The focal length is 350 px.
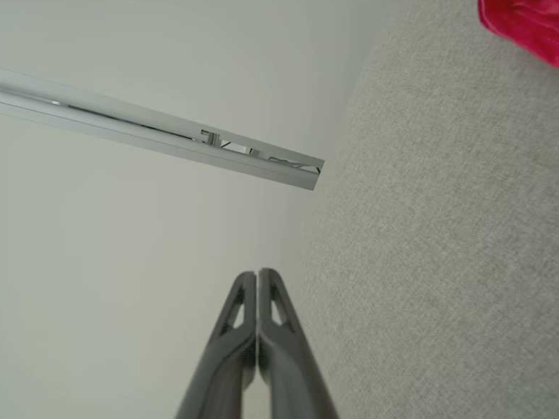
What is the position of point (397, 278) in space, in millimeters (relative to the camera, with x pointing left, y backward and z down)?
(-72, -222, 42)

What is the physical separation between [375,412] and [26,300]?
2.535 ft

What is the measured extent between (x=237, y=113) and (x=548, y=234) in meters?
0.535

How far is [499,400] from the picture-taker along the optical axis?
0.146 m

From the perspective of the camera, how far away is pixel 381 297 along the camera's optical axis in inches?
9.13

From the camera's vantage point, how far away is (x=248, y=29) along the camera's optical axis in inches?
22.15

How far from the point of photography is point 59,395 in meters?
0.815

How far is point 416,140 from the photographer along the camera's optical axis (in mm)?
243

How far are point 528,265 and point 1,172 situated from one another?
73.6cm

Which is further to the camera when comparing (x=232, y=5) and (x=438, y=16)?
(x=232, y=5)

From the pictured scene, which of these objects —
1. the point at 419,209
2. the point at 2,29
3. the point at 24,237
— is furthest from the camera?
the point at 24,237

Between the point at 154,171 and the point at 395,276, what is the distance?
515mm

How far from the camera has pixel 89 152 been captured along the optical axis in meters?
0.594

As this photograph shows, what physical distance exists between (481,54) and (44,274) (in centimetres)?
78.8

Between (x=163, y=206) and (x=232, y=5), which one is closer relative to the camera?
(x=232, y=5)

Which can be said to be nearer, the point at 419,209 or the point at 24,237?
the point at 419,209

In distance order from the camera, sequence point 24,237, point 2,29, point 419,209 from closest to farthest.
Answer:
point 419,209
point 2,29
point 24,237

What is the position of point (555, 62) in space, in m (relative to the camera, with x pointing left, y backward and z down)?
(-0.112, -0.150, -0.060)

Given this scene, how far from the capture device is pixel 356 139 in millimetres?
340

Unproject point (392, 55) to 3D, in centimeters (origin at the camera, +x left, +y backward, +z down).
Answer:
(-9.7, -31.6, -13.3)

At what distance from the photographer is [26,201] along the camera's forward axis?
611 millimetres

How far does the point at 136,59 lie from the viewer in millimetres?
552

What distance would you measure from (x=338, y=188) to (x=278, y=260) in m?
0.430
